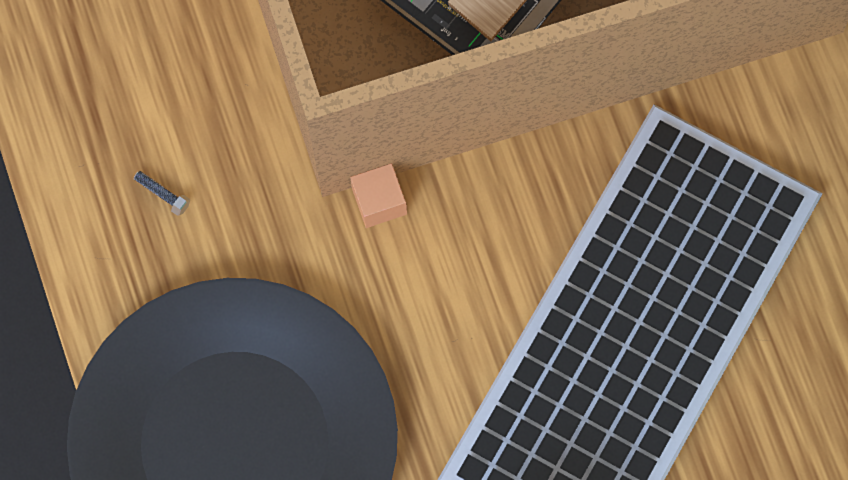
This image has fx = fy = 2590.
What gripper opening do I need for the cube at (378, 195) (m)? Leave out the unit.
0.03

